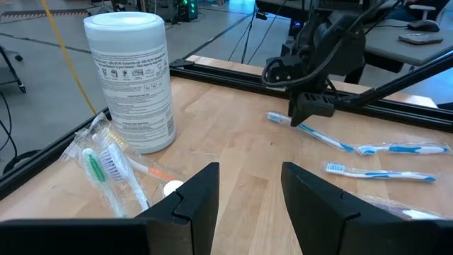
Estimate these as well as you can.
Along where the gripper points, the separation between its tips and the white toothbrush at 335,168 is twenty-five centimetres.
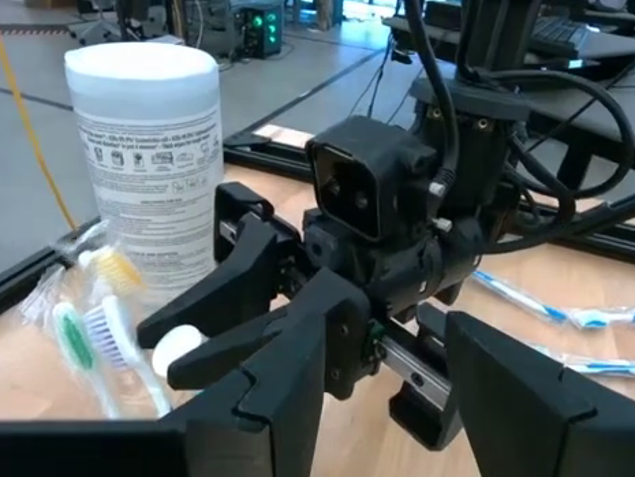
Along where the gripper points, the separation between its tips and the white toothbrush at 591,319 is thirty centimetres.
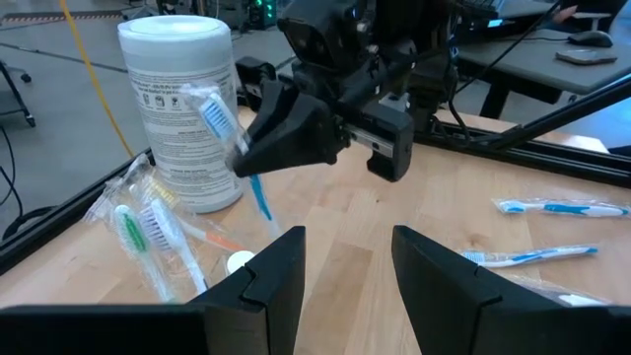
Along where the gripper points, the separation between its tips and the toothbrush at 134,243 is five centimetres.
